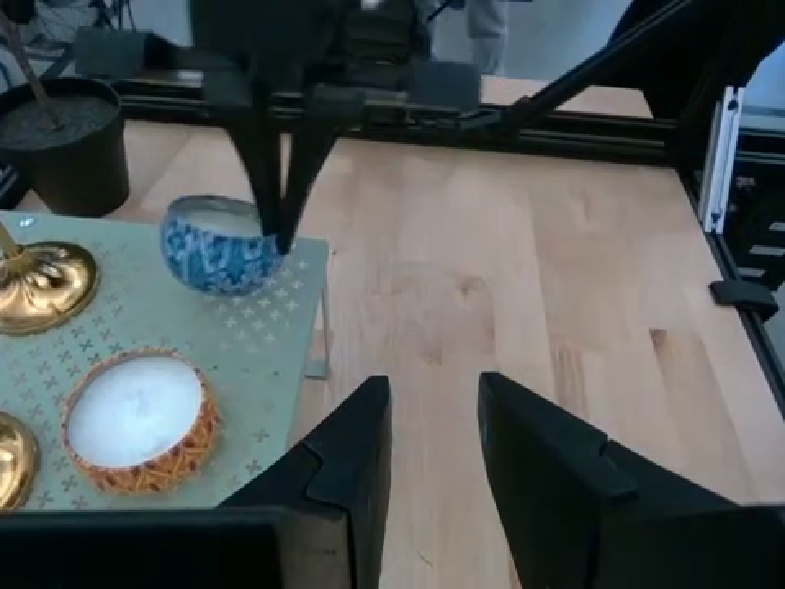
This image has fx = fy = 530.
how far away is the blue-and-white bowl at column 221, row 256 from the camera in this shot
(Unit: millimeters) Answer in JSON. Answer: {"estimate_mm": 253}
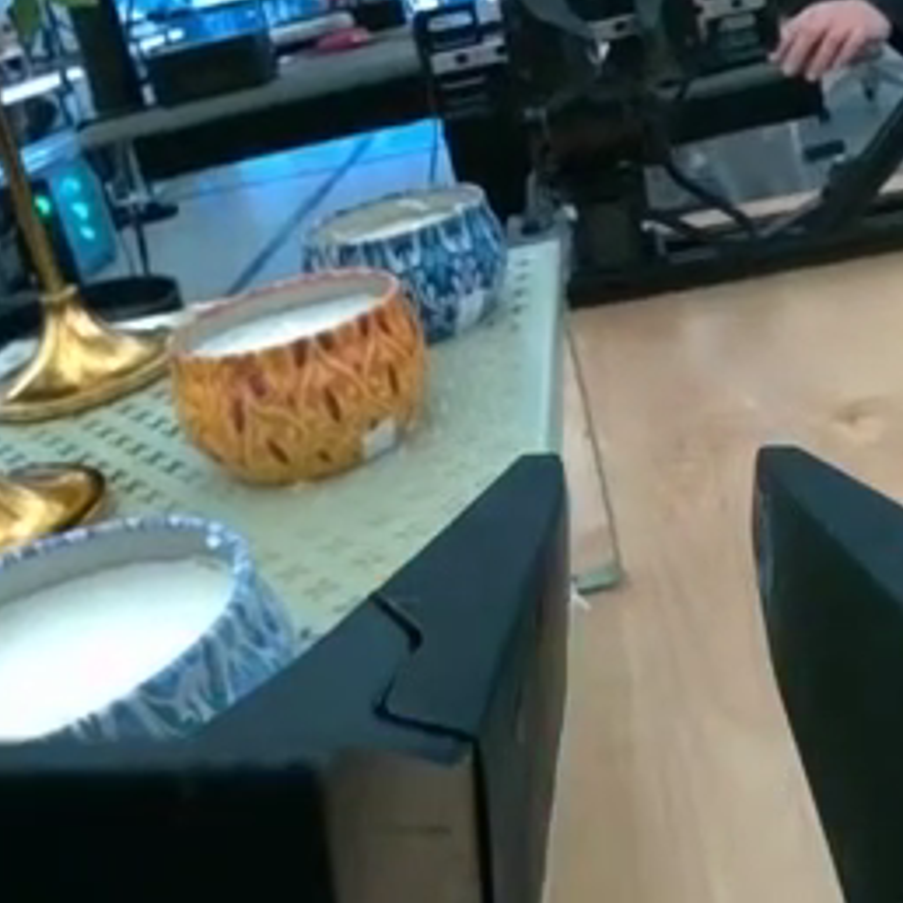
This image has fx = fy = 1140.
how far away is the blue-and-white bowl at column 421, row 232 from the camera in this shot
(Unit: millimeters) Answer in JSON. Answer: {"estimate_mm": 325}
